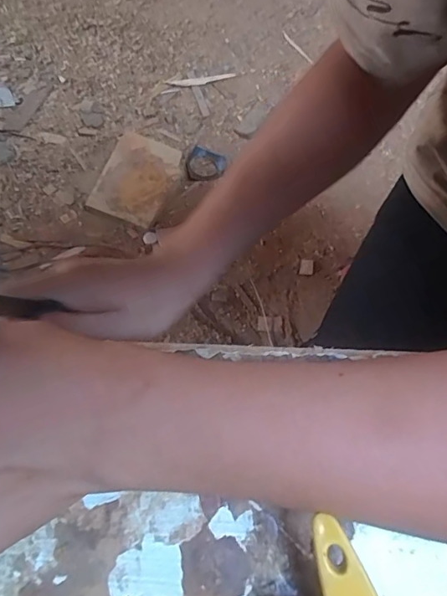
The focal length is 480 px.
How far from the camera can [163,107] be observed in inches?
47.00

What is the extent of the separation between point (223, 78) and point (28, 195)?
0.58 m

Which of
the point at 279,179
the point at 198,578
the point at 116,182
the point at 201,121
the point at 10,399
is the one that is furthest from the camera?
the point at 201,121

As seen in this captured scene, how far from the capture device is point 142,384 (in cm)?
17.8

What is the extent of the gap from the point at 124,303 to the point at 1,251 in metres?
0.86

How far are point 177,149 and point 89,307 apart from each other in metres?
0.91

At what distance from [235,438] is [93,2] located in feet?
4.98

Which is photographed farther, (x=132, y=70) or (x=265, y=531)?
(x=132, y=70)

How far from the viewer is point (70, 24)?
1.29m

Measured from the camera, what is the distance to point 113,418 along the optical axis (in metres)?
0.17

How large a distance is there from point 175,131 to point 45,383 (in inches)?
42.92

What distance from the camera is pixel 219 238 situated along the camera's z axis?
0.36 m

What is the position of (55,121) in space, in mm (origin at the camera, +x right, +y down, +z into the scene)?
(-422, -443, 1169)

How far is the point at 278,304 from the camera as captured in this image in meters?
1.09

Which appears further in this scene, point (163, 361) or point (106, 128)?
point (106, 128)

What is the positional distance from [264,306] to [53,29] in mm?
985

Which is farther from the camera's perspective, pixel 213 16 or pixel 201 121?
pixel 213 16

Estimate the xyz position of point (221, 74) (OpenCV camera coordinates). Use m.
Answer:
(-0.006, -0.592, 1.233)

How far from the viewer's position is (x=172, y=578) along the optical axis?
0.21m

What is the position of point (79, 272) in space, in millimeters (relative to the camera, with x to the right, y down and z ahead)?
(-97, -17, 316)

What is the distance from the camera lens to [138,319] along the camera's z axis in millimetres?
330

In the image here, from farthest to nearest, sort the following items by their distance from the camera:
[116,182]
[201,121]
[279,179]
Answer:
[201,121] → [116,182] → [279,179]

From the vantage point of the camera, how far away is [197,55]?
1.25m
